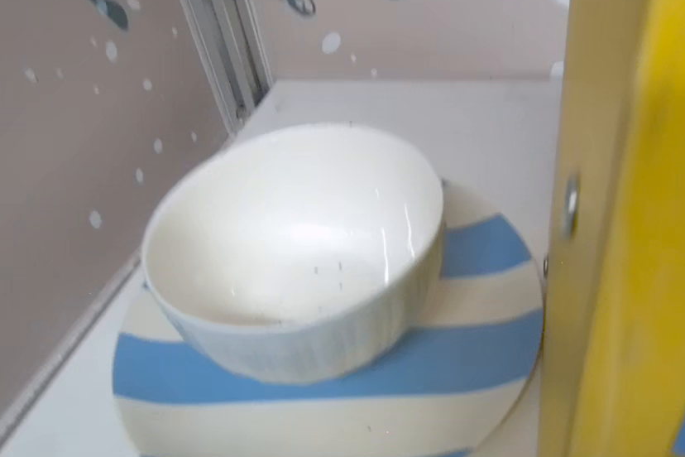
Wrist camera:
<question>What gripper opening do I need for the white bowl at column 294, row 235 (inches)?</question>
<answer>4.5 in.</answer>
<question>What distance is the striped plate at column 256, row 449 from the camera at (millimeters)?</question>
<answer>227 mm.</answer>
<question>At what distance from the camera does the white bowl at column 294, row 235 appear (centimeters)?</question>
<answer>27.0 cm.</answer>
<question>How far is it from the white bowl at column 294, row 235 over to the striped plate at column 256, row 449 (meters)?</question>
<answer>0.097 m.</answer>
